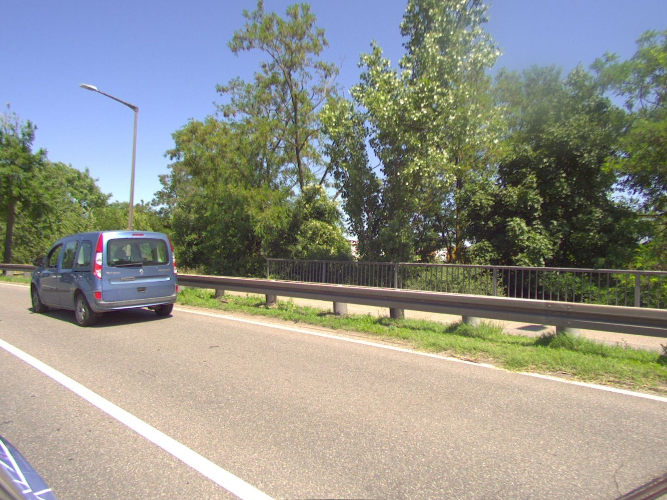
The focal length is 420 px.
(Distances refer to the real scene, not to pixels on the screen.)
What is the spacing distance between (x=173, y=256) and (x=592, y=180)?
11.6 m

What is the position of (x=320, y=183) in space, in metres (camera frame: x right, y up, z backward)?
(-0.46, 2.31, -14.78)

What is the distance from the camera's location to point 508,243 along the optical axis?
468 inches

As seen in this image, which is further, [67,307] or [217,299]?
[217,299]

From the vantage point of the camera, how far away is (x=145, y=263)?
26.6 ft

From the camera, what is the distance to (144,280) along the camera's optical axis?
24.3ft

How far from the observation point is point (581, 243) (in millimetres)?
11564

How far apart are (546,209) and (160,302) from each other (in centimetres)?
1020

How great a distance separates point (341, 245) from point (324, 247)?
2.36 metres

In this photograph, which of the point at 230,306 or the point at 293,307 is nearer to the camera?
the point at 293,307

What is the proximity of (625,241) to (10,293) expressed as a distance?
19210 millimetres

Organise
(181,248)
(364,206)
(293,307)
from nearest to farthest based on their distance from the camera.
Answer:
(181,248), (293,307), (364,206)

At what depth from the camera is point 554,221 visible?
11851 millimetres

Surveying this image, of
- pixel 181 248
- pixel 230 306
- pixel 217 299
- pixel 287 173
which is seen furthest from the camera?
pixel 287 173

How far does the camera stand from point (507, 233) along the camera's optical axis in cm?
1331

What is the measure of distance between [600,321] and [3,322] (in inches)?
413

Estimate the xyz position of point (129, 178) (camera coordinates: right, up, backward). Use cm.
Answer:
(-1033, 352, -2121)

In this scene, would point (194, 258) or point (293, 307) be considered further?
point (293, 307)

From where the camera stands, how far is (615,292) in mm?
8969

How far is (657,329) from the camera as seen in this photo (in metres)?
4.59

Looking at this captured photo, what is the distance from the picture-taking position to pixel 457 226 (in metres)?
17.5

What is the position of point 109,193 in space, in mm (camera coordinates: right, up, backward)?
(-26281, 6418, -49047)

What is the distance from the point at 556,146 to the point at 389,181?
498cm
